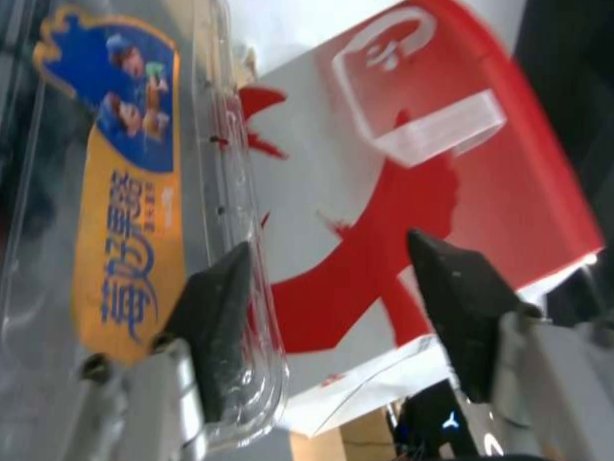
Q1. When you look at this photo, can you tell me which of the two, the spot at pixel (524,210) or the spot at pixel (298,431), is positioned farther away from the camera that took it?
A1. the spot at pixel (298,431)

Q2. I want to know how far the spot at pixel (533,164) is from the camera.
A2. 24.9 centimetres

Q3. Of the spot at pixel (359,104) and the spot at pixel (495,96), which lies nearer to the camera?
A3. the spot at pixel (495,96)

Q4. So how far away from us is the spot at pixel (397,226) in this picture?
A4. 26.9 centimetres

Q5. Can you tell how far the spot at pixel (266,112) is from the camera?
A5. 36.3 centimetres

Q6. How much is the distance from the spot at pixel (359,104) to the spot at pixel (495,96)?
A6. 11.7 centimetres

